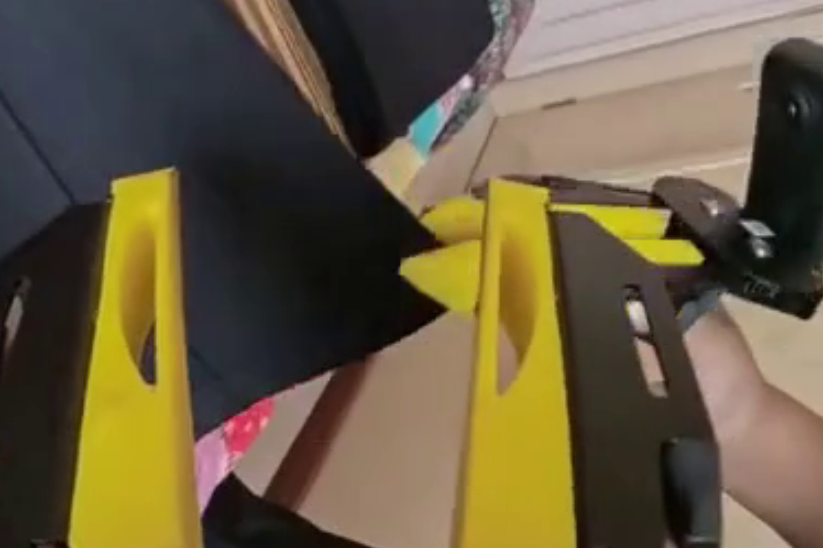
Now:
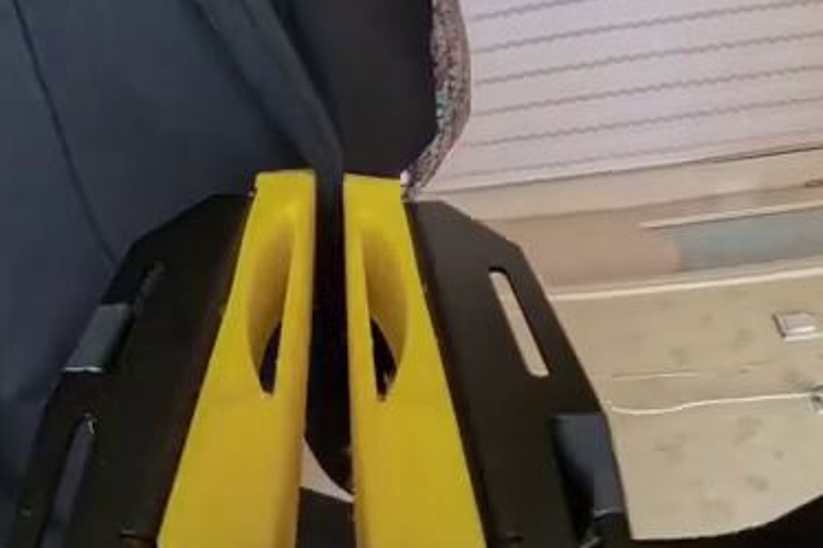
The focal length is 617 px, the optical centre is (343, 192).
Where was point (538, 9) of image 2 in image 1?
out of view
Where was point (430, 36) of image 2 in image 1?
out of view
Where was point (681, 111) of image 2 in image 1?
out of view
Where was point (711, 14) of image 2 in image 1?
out of view
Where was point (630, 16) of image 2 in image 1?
out of view
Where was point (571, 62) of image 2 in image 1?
out of view
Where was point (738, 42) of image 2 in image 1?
out of view
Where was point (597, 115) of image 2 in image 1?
out of view
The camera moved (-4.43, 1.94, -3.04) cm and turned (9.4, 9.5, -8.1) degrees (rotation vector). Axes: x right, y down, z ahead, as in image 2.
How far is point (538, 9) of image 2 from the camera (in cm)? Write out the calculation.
In image 1: out of view, so can't triangulate
Estimated depth: about 221.5 cm
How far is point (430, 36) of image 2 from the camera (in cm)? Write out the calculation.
In image 1: out of view, so can't triangulate
Estimated depth: about 64.8 cm
